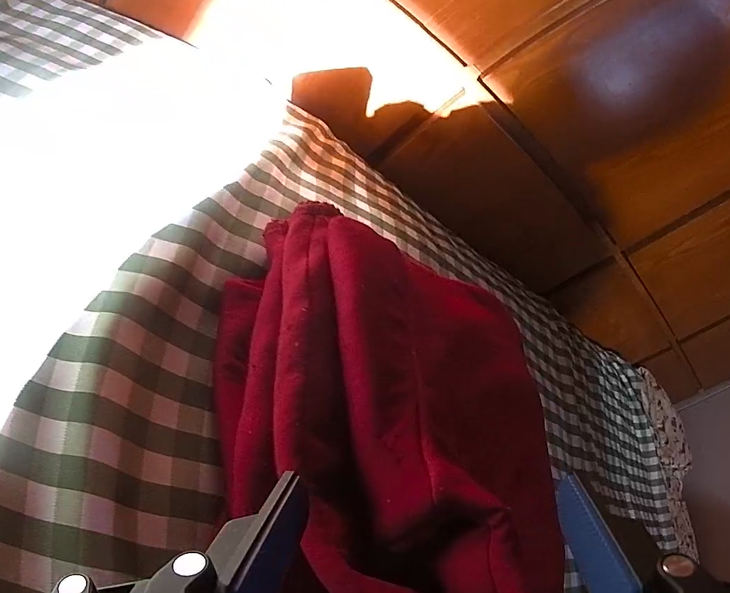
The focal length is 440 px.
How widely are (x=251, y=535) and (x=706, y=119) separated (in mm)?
635

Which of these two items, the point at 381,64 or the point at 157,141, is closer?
the point at 157,141

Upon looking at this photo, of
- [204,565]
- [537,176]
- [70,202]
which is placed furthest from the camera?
[537,176]

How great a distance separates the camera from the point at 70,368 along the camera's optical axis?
16.6 cm

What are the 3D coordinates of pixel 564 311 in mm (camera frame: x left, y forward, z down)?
(-352, 722, 18)

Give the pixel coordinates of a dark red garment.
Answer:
[389,434]

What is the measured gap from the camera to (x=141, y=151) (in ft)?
0.848

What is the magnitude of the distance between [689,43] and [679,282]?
18.07 inches

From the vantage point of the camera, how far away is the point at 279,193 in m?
0.335

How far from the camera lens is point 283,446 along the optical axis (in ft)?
0.538

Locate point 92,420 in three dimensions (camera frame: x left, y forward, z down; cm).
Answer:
(12.3, 16.2, 4.8)

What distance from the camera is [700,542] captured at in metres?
0.795

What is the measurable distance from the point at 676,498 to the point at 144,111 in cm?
118.7

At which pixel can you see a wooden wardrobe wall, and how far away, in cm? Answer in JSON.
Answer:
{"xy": [680, 36], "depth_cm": 33.8}

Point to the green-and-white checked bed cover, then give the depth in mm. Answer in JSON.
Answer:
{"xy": [97, 406], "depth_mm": 167}

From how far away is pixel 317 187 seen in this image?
37.5cm

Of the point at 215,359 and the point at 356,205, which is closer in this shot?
the point at 215,359

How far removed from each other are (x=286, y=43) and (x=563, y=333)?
543mm

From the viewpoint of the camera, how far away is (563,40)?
0.380 metres

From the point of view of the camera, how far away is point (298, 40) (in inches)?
15.85
